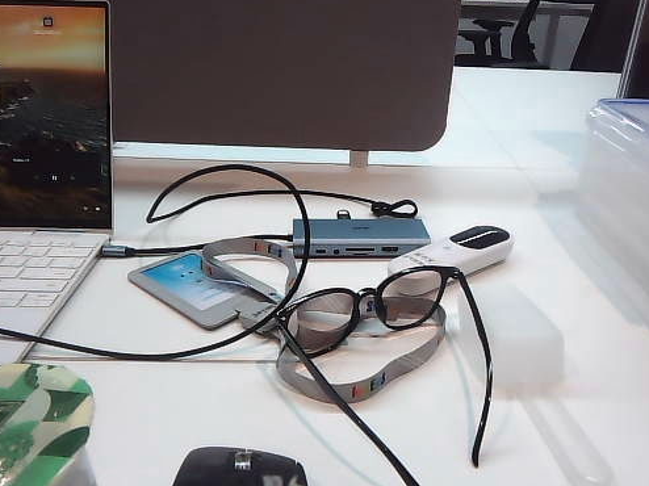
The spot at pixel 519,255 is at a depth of fifty-three centimetres.
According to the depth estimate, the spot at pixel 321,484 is twenty-nine centimetres from the camera.
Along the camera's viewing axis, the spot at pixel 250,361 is thirty-eight centimetres out.
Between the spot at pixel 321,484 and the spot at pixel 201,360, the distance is twelve centimetres.
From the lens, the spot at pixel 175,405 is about thirty-four centimetres away.
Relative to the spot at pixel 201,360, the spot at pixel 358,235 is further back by fourteen centimetres.
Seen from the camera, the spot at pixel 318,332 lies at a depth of thirty-nine centimetres.
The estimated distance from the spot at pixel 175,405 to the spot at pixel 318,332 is ten centimetres.
